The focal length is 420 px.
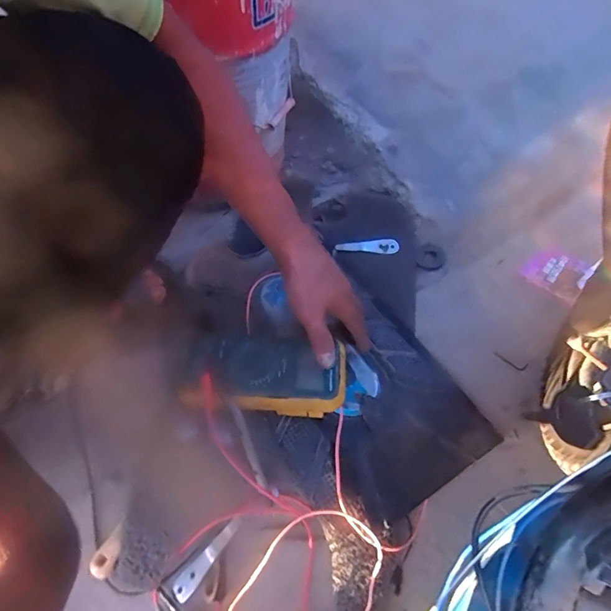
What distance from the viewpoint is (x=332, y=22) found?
1171mm

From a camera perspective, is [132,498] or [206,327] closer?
[132,498]

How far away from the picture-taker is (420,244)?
715 millimetres

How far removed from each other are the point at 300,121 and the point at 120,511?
2.355ft

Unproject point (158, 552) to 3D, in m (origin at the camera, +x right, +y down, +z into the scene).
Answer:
(-0.153, 0.257, 0.434)

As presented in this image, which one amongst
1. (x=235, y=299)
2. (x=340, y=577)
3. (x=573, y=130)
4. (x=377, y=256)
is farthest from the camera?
(x=573, y=130)

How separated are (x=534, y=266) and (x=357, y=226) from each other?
0.297 metres

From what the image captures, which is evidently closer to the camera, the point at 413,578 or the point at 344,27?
the point at 413,578

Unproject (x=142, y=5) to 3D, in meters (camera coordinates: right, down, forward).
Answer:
(-0.129, -0.236, 0.329)

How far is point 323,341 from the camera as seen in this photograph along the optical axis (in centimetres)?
45.9

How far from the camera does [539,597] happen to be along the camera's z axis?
0.197 metres

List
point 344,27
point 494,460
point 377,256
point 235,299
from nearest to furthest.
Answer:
point 494,460 → point 235,299 → point 377,256 → point 344,27

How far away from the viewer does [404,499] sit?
453 mm

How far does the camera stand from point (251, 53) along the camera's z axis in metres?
0.535

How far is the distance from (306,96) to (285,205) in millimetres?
469

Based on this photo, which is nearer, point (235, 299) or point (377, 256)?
point (235, 299)

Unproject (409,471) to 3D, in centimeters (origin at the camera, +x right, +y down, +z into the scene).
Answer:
(11.7, 18.8, 47.3)

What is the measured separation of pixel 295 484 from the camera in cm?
46.2

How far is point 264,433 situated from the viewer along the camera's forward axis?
49.2 cm

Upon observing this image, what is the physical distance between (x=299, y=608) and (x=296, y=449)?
158 mm

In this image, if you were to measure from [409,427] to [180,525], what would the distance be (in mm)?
280

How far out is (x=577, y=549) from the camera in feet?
0.629

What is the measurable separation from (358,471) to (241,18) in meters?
0.542
